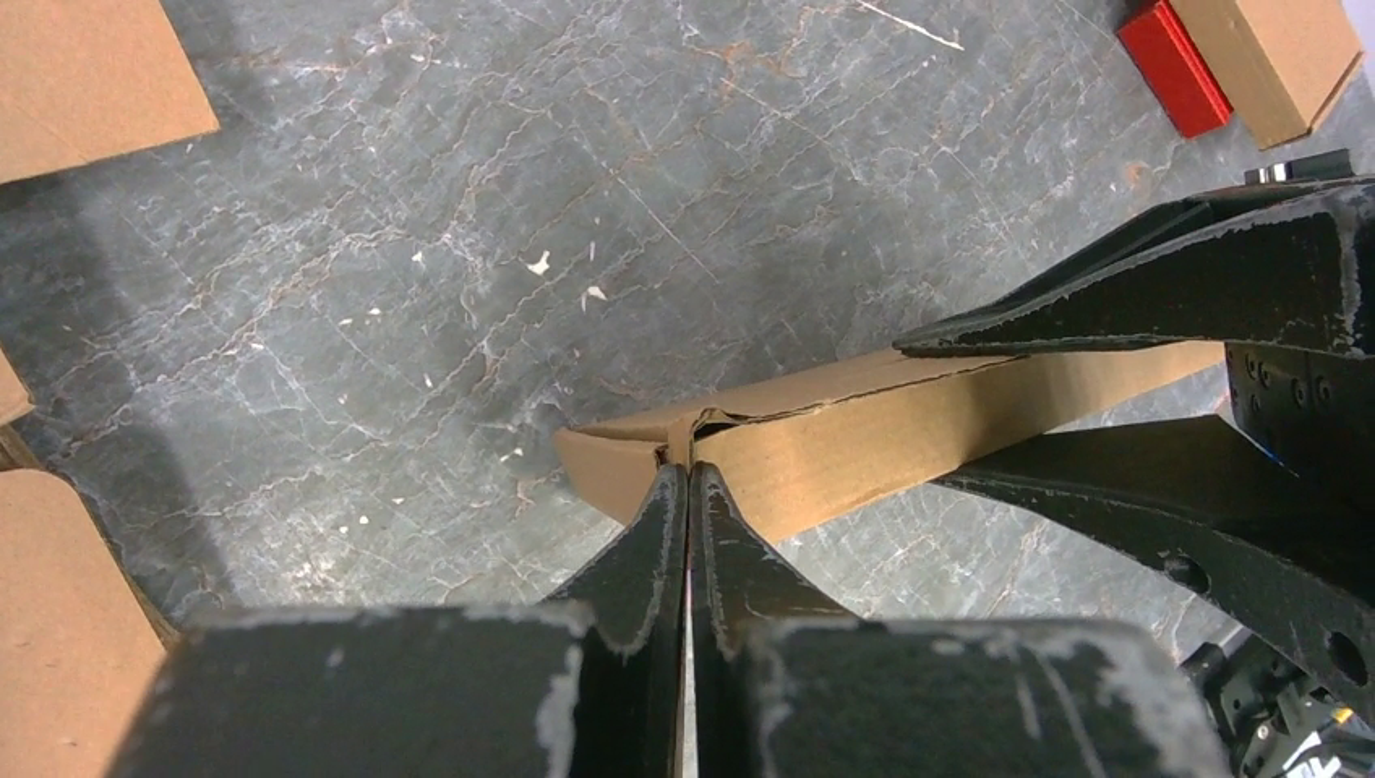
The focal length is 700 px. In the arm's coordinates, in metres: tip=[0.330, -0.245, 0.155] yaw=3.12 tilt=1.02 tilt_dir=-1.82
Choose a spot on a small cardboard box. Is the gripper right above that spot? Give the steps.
Small cardboard box: at (102, 98)
Going straight down, the gripper lands at: (578, 469)
Gap right in the picture ≈ -0.139 m
Gap up in the picture ≈ 0.104 m
Picture right, in the arm's axes = (cos(yaw), sin(yaw)) = (cos(3.12), sin(3.12)) = (-1.000, 0.022)
Picture up, in the arm's axes = (-sin(yaw), cos(yaw)) = (-0.022, -1.000)
Move = gap right · picture right + gap up · picture up = -0.139 · (-1.000, 0.022) + 0.104 · (-0.022, -1.000) = (0.137, -0.107) m
Goal = tip + move = (0.330, -0.245) + (0.137, -0.107) = (0.467, -0.352) m
Length of the move = √(0.137² + (-0.107)²) = 0.174 m
Lined up (within 0.02 m)? 0.174 ≥ 0.02, so no
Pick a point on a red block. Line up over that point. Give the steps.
Red block: at (1161, 49)
Going straight down, the gripper lands at: (578, 469)
Gap right in the picture ≈ 0.330 m
Gap up in the picture ≈ 0.234 m
Picture right, in the arm's axes = (cos(yaw), sin(yaw)) = (cos(3.12), sin(3.12)) = (-1.000, 0.022)
Picture up, in the arm's axes = (-sin(yaw), cos(yaw)) = (-0.022, -1.000)
Move = gap right · picture right + gap up · picture up = 0.330 · (-1.000, 0.022) + 0.234 · (-0.022, -1.000) = (-0.335, -0.227) m
Goal = tip + move = (0.330, -0.245) + (-0.335, -0.227) = (-0.005, -0.472) m
Length of the move = √((-0.335)² + (-0.227)²) = 0.405 m
Lined up to begin with (within 0.02 m)? 0.405 ≥ 0.02, so no
